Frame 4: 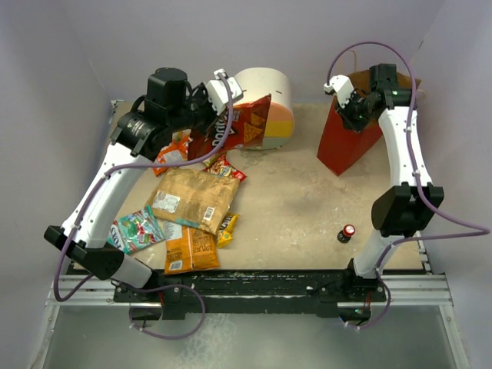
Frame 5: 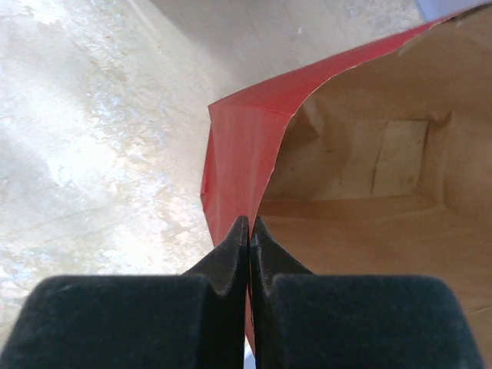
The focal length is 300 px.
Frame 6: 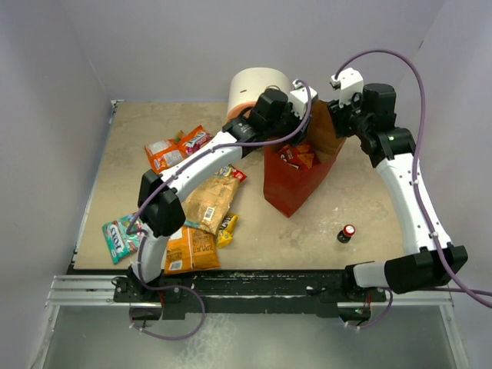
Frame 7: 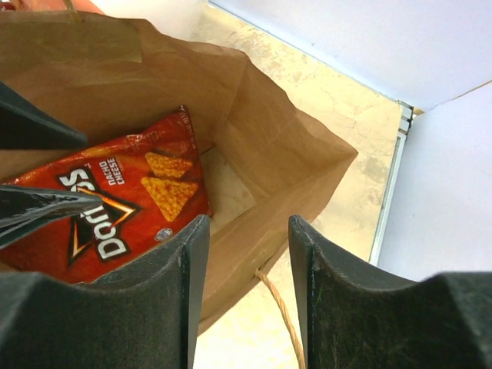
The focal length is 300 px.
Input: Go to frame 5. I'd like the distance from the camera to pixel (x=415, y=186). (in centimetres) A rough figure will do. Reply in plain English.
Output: Pixel (x=415, y=186) sits 39 cm from the camera.
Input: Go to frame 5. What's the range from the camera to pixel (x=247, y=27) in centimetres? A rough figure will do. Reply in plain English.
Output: From the look of it, pixel (x=247, y=27) is 34 cm from the camera.
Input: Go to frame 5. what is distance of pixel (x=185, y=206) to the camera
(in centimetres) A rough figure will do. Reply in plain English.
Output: The z-distance from the camera to pixel (x=185, y=206) is 38 cm.
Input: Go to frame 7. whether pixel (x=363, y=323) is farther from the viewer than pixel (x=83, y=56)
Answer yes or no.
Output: no
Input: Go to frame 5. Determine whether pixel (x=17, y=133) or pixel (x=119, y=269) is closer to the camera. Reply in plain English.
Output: In the comparison between pixel (x=17, y=133) and pixel (x=119, y=269), the closer to the camera is pixel (x=17, y=133).
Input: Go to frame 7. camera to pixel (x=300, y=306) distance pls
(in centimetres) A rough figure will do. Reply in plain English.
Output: The depth of pixel (x=300, y=306) is 12 cm.
